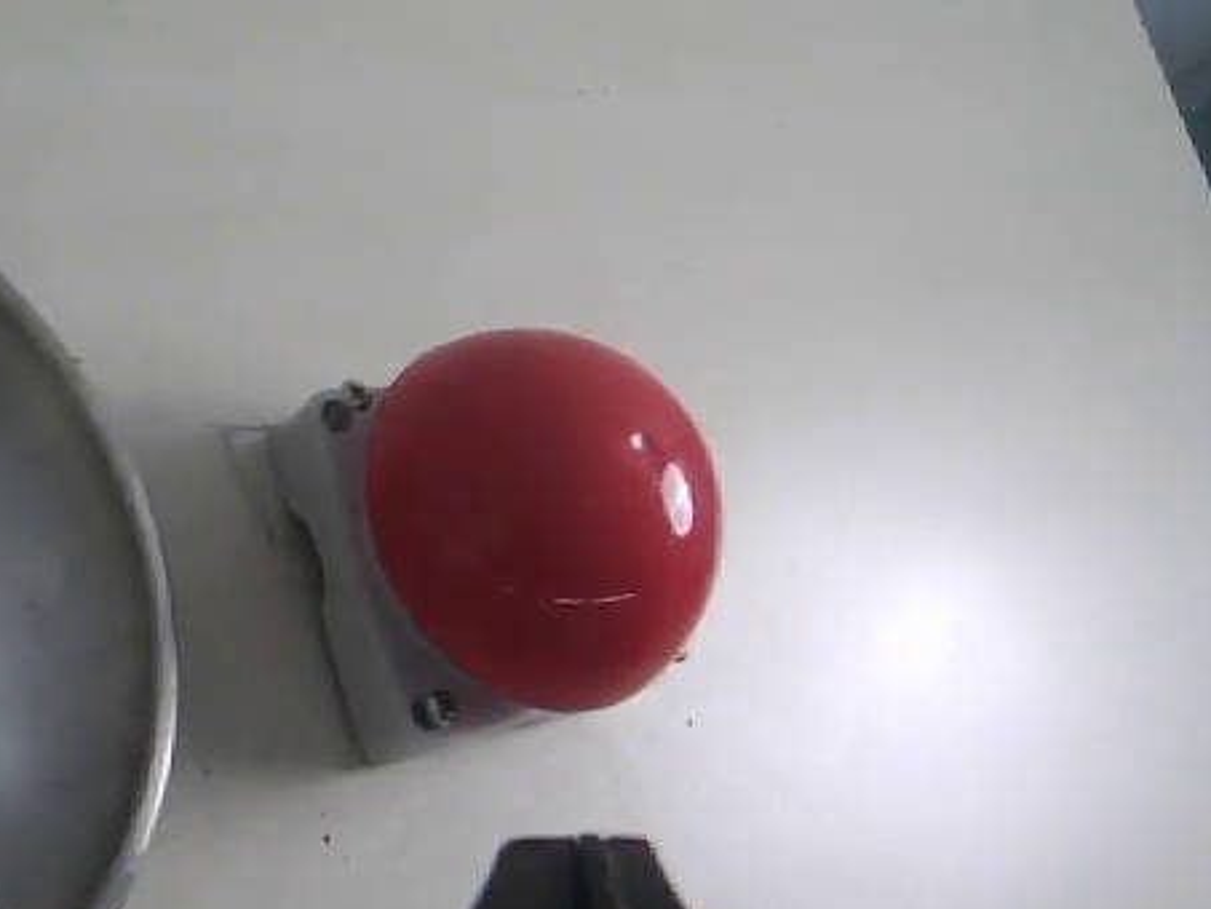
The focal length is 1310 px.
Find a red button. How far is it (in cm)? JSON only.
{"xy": [538, 474], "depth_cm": 26.7}
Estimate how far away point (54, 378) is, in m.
0.263
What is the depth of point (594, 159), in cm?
41.8
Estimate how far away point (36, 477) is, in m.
0.259
